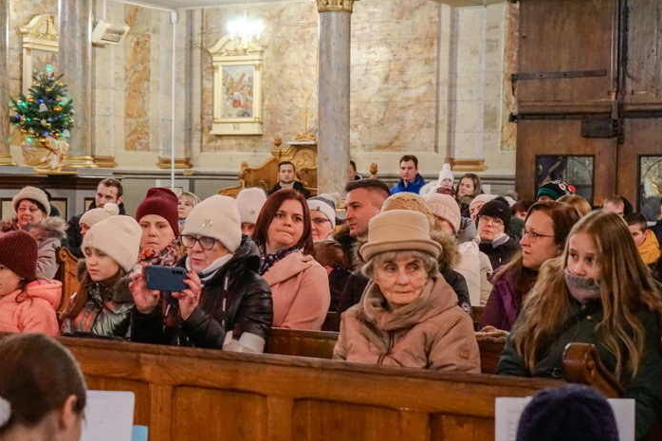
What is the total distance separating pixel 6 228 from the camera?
8319 millimetres

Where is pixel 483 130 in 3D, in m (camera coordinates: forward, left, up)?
(16.74, -2.40, 1.42)

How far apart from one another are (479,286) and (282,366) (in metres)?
3.22

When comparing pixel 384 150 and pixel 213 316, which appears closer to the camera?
pixel 213 316

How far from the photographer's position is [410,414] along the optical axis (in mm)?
3264

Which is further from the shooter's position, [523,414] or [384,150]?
[384,150]

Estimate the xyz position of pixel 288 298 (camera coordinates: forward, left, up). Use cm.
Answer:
(494, 20, -37)

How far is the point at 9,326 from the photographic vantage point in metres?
4.69

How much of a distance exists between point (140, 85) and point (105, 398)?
17.3 m

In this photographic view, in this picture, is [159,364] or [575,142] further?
[575,142]

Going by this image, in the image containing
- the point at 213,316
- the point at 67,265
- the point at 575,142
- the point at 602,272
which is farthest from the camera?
the point at 575,142

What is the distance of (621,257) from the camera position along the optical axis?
3.63m

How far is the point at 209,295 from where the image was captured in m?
4.38

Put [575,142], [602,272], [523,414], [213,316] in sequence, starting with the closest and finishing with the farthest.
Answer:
[523,414] → [602,272] → [213,316] → [575,142]

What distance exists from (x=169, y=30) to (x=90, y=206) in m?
7.85

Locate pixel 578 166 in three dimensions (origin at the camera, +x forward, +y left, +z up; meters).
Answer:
(16.17, -3.76, 0.82)

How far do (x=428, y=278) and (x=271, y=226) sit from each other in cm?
148

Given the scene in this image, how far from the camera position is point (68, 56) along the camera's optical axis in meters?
13.5

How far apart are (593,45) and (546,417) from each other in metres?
14.4

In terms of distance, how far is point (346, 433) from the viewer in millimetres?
3348

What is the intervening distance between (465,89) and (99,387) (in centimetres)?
1370

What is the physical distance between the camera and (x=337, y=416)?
3.37 m

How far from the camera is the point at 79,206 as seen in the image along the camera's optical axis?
1278 cm
